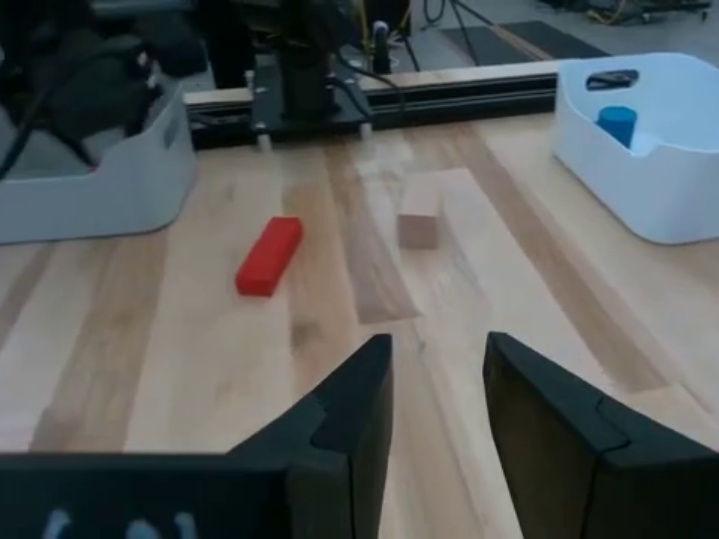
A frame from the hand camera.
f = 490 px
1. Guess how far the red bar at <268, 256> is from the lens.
Around 35.0cm
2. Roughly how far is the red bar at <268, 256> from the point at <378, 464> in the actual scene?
Around 27.9cm
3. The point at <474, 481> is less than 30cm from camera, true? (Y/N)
Y
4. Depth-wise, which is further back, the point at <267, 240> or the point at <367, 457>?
The point at <267, 240>
